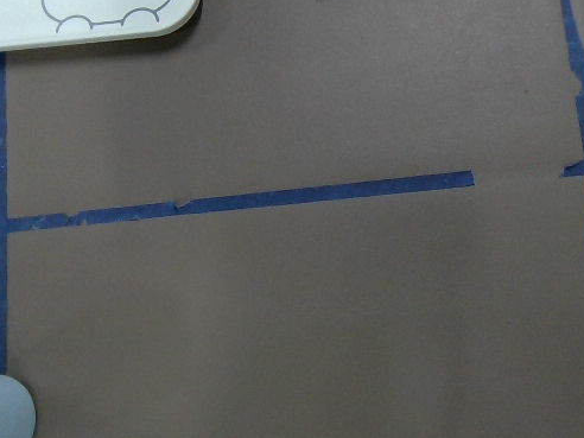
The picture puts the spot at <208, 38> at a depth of 382 mm.
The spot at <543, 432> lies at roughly 315 mm from the camera.
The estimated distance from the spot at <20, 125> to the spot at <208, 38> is 148 mm.
